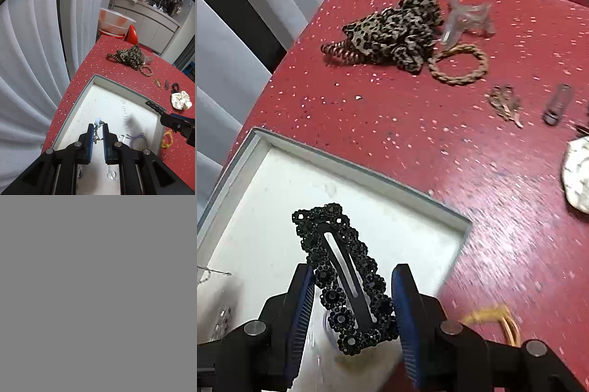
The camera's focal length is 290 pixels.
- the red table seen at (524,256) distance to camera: 19.7 cm.
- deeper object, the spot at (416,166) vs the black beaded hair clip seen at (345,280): The spot at (416,166).
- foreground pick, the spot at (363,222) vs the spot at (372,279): The spot at (372,279).
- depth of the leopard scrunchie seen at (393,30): 25.0 cm.
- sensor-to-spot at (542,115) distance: 22.9 cm.
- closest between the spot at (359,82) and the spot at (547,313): The spot at (547,313).
